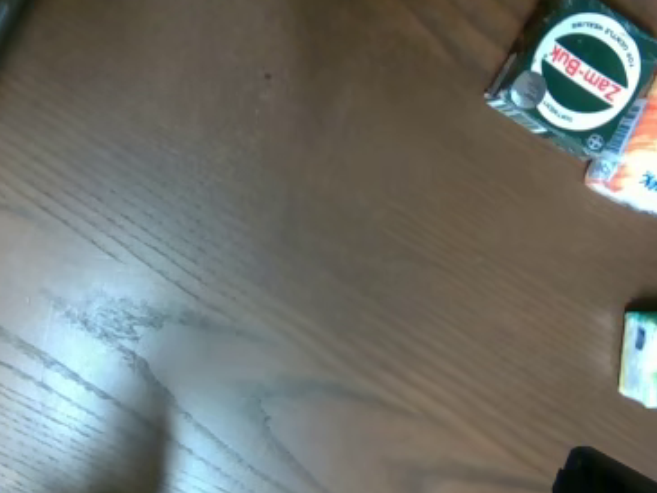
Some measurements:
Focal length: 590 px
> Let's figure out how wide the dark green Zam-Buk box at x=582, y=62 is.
Roughly 7.0 cm.
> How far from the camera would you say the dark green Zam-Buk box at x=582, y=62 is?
Roughly 28.6 cm.
